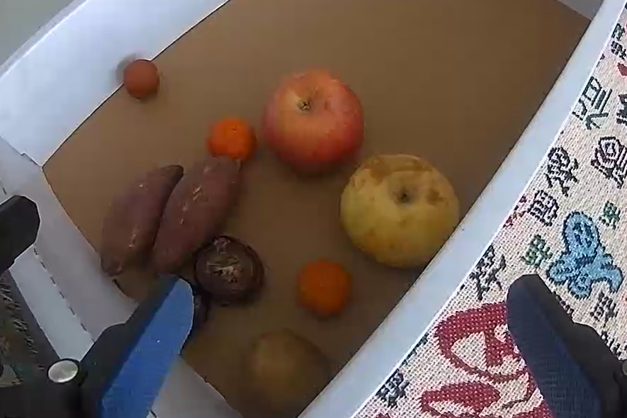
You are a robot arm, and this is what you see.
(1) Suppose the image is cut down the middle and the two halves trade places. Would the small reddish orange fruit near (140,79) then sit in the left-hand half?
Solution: no
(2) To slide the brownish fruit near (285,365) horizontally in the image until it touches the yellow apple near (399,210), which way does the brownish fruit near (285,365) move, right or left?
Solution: right
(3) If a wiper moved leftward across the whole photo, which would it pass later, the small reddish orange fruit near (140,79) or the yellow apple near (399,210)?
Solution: the small reddish orange fruit
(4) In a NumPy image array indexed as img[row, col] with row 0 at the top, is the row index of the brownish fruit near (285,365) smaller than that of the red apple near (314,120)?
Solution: no
